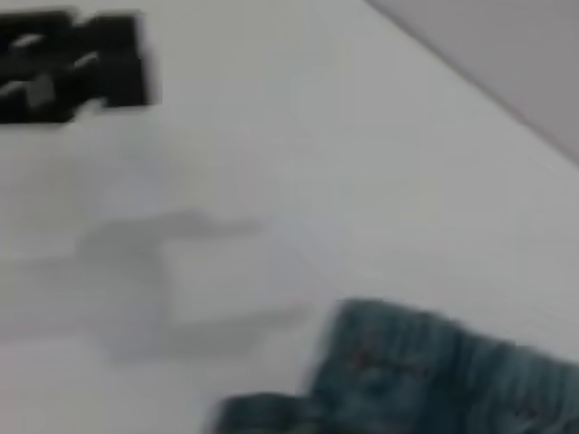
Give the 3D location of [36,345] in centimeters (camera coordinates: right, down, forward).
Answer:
(-10.5, 5.3, 36.0)

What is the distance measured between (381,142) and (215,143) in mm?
95

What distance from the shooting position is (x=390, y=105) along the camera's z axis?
20.17 inches

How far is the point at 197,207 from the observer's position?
17.01 inches

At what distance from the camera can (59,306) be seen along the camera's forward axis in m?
0.377

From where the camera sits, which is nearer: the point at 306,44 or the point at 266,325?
the point at 266,325

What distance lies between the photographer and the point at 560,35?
45.0cm

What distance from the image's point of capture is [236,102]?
1.672 ft

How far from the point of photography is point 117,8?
1.961 ft

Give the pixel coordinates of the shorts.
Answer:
(450, 426)

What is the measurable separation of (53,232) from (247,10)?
0.856 feet

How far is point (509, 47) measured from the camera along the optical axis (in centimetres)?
49.4

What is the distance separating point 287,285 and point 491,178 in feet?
0.467

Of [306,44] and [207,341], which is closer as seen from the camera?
[207,341]

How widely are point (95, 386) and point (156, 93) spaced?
224 mm

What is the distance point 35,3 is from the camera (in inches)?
23.50

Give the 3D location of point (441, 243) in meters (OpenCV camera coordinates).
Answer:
(0.076, 0.013, 0.415)
